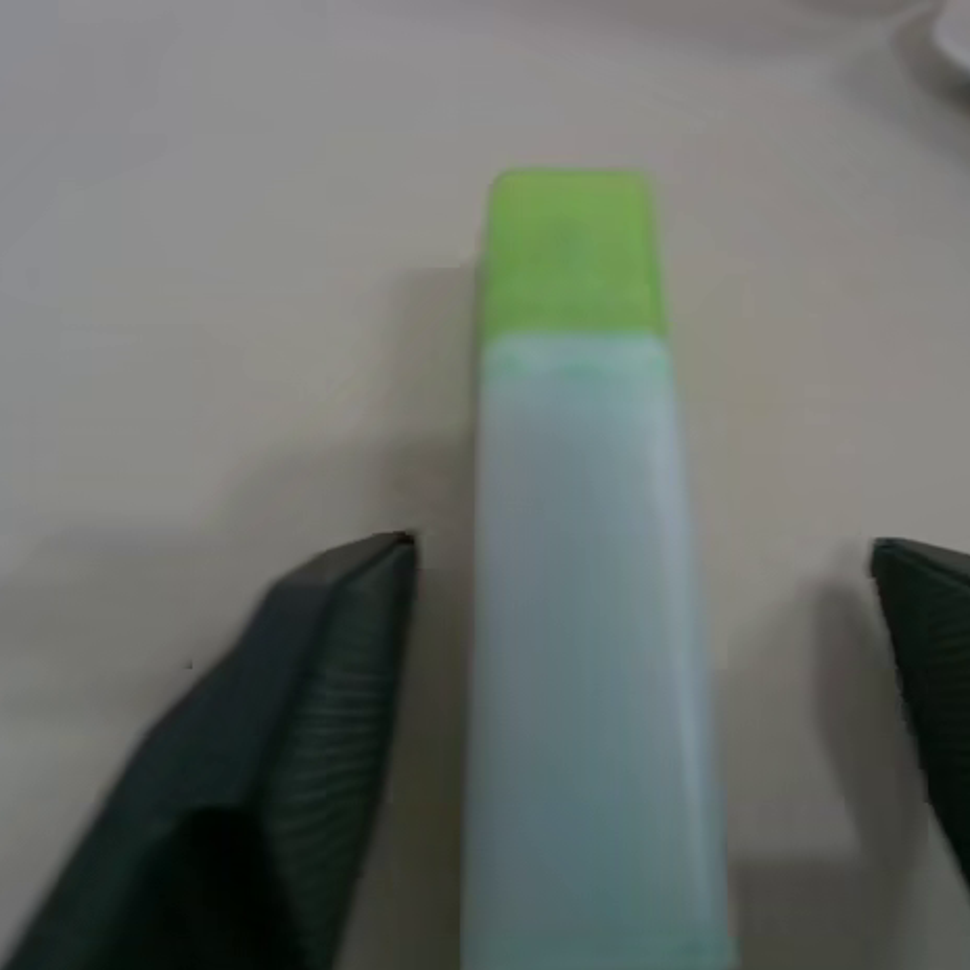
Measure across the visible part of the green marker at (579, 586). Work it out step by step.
Real size ≈ 2.3 cm
Edge pixels: (475, 586), (699, 586)
Size in pixels = 699 - 475 = 224 px
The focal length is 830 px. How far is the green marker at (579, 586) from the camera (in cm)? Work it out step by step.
Distance from the camera = focal length · real size / size in pixels = 830 · 2.3 / 224 = 8.5 cm
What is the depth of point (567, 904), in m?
0.07
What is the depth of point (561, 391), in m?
0.10
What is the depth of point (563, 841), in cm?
7.2
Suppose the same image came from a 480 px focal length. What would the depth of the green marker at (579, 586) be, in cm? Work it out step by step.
Distance from the camera = focal length · real size / size in pixels = 480 · 2.3 / 224 = 4.9 cm
